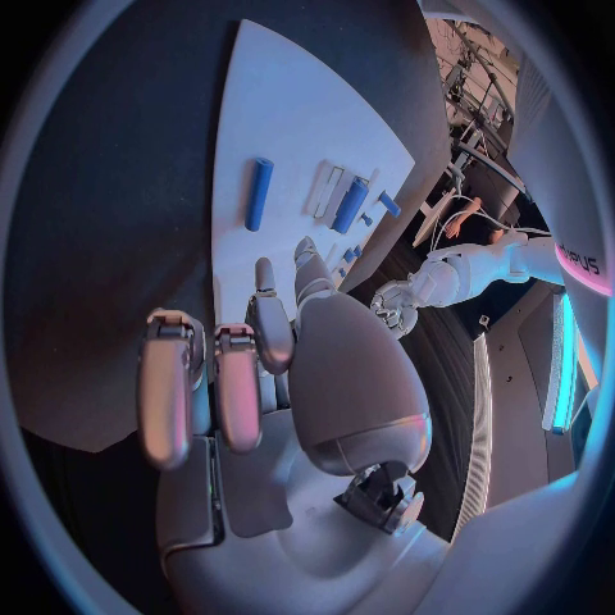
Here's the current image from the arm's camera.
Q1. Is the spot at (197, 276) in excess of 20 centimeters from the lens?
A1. no

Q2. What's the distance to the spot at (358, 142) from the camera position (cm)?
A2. The camera is 16.0 centimeters from the spot at (358, 142).

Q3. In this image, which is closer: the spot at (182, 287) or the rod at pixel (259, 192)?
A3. The rod at pixel (259, 192) is the nearer one.

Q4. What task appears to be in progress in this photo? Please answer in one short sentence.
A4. A robot appears to be handling blue pegs on a white board.

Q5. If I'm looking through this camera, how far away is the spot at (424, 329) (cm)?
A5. The camera is 140.7 centimeters from the spot at (424, 329).

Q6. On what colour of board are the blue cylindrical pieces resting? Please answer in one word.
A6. White

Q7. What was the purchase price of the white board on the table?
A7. The photo cannot tell.

